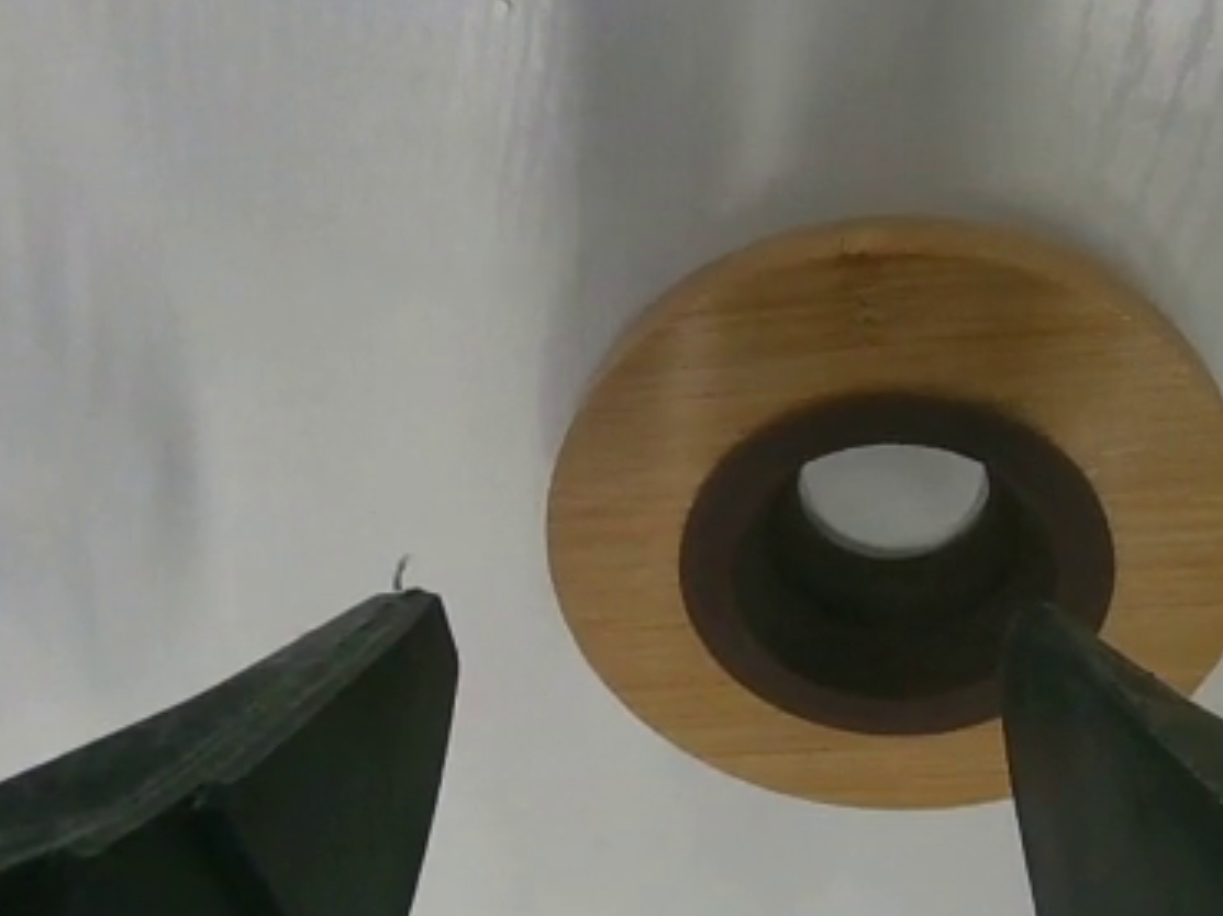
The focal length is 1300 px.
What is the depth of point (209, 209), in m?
0.185
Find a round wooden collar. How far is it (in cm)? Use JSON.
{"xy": [984, 344], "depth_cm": 16.4}
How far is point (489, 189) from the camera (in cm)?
18.0
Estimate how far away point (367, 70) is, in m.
0.172
